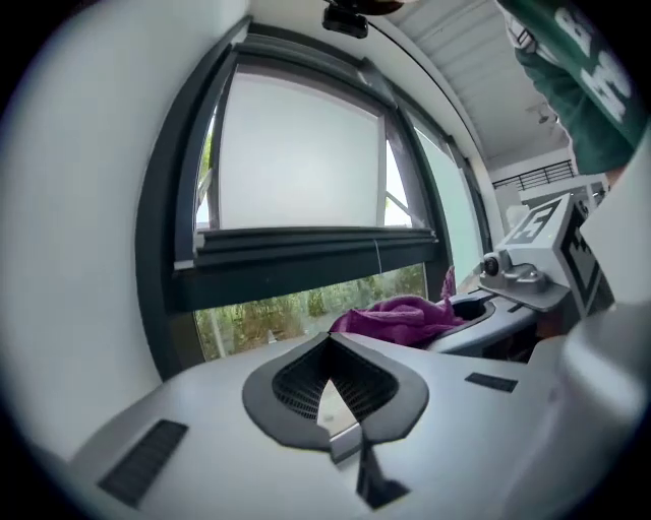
Q: The point at (436, 220) is how far from the camera?
A: About 0.593 m
Q: Which one's nearer, the point at (198, 253) or the point at (322, 133)?
A: The point at (198, 253)
Q: Roughly how much farther back than the point at (238, 298) is the point at (296, 150)?
A: About 0.186 m
Q: depth from camera for the point at (338, 254)
A: About 0.331 m
Q: What's the distance from my viewpoint to the point at (310, 154)?
A: About 0.446 m
Q: Tell me the distance between the point at (296, 150) and the point at (338, 254).
A: About 0.367 m
